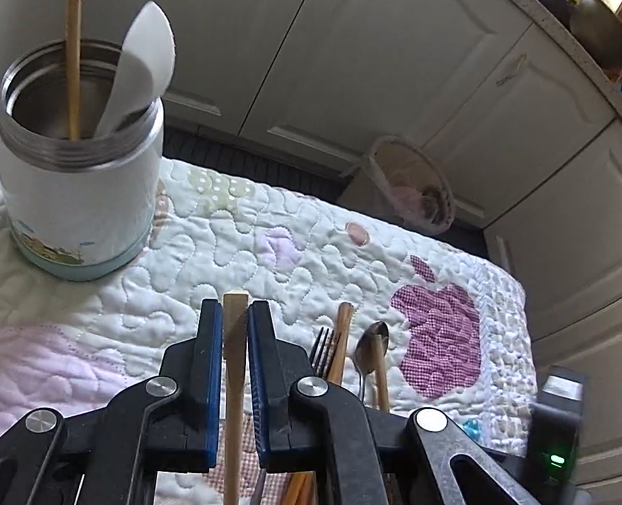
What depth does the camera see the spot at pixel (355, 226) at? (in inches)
Depth: 14.0 in.
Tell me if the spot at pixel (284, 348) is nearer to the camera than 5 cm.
Nope
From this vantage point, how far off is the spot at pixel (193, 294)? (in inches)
Roughly 10.2 in from the viewpoint.
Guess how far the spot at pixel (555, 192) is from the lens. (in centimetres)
Close to 104.1 cm.
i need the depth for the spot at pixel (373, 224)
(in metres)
I'd estimate 0.377 m.
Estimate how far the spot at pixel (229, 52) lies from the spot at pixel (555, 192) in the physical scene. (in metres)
I'd say 1.032 m.
